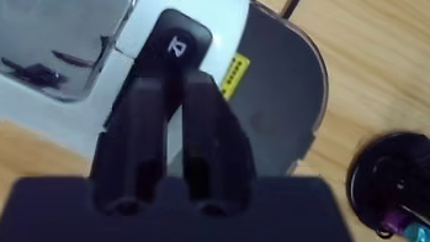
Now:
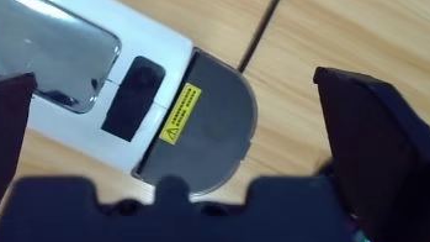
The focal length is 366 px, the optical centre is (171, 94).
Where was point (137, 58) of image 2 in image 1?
[166, 12]
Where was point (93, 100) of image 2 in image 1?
[90, 82]
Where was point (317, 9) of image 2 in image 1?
out of view
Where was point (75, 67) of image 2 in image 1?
[62, 26]
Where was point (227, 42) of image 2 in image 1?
out of view
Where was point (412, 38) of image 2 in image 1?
out of view
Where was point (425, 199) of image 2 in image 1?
on the gripper
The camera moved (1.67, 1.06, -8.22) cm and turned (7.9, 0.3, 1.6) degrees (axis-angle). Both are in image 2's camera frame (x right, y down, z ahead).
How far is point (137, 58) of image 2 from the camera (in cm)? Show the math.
Same point in image 1: (166, 12)
Lens distortion: small
Corrected for the turn = (166, 12) rotated by (-7.9, -0.3, -1.6) degrees = (163, 64)
Disparity in x = 163 − 137 = 26 px
Pixels from centre = 163 − 171 = -8 px
Depth = (focal length × move right − pixels from centre × move ahead) ÷ disparity = (366 × 1.67 − (-8) × (-8.22)) ÷ 26 = (611.22 − 65.76) ÷ 26 = 545.46 ÷ 26 = 21.0 cm
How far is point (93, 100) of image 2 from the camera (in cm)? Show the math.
Same point in image 1: (90, 82)
Lens distortion: small
Corrected for the turn = (90, 82) rotated by (-7.9, -0.3, -1.6) degrees = (88, 135)
Disparity in y = 135 − 100 = 35 px
Pixels from centre = 135 − 94 = 41 px
Depth = (focal length × move down − pixels from centre × move ahead) ÷ disparity = (366 × 1.06 − 41 × (-8.22)) ÷ 35 = (387.96 − (-337.02)) ÷ 35 = 724.98 ÷ 35 = 20.7 cm
